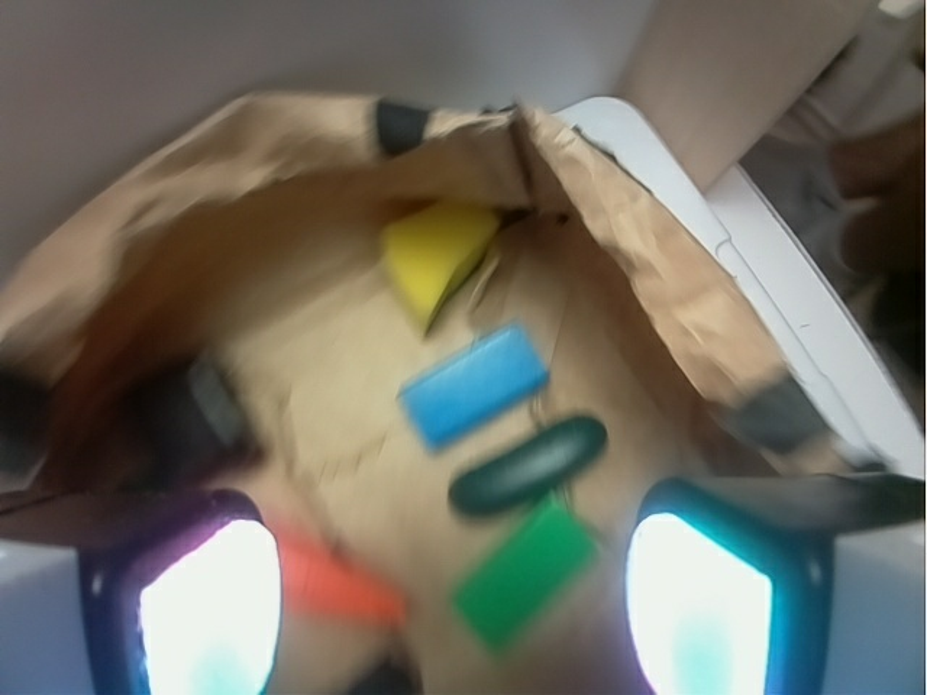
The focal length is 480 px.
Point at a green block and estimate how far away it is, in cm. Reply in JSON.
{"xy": [525, 574], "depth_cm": 17.8}
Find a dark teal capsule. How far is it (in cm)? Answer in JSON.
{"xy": [527, 464], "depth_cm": 18.4}
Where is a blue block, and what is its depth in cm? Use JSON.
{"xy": [475, 384], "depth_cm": 19.6}
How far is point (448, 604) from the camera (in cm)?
18.1
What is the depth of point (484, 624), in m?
0.17
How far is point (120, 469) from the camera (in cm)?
17.4
